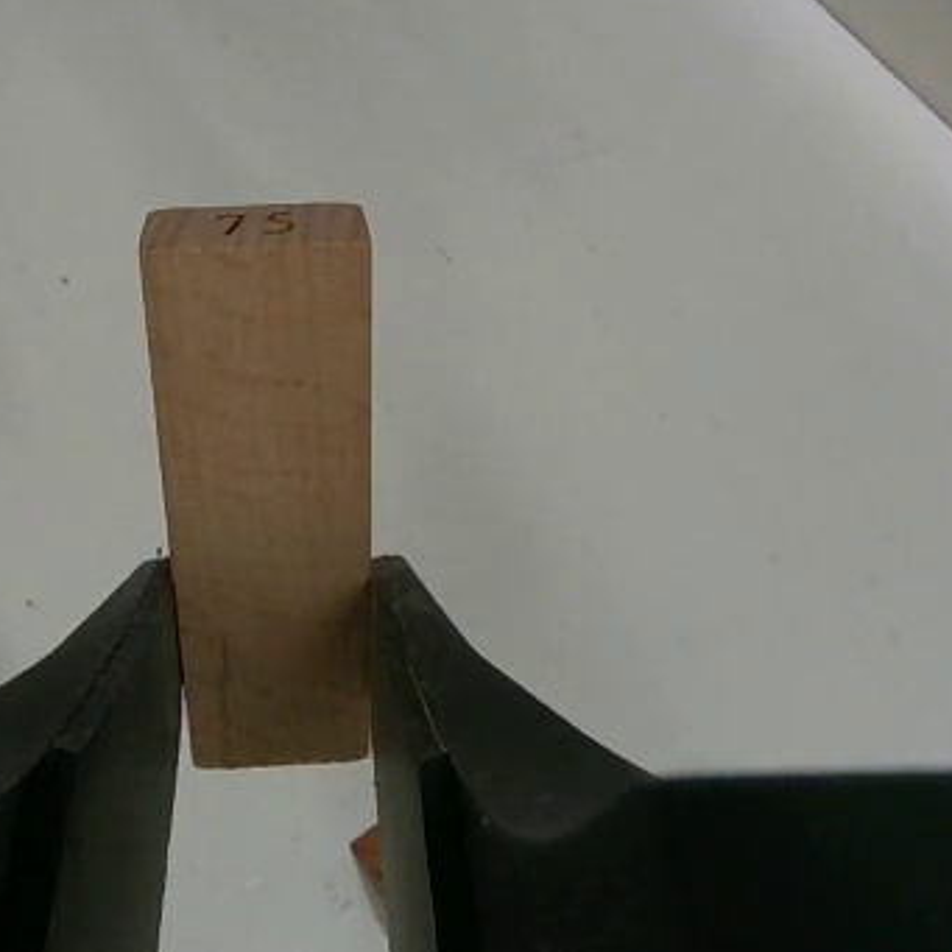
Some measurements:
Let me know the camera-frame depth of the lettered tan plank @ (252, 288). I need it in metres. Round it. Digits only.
0.12
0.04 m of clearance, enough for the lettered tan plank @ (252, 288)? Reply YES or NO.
YES.
